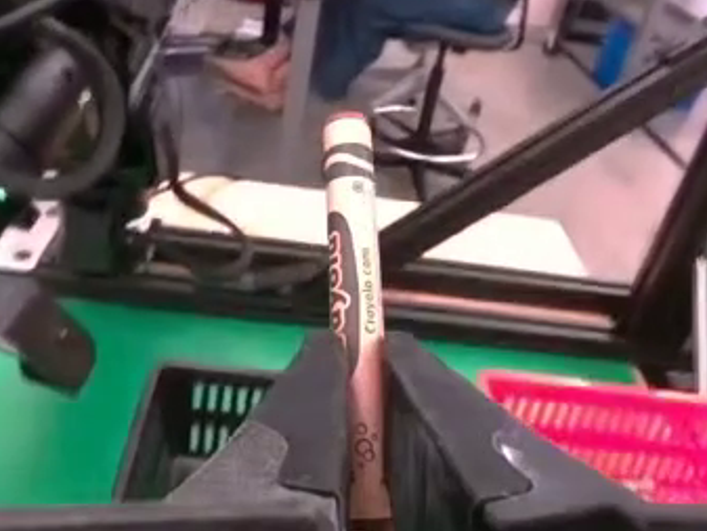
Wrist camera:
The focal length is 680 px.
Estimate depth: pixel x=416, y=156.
90.2 inches.
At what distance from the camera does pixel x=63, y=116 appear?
10.6 inches.
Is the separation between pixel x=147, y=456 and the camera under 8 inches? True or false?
False.
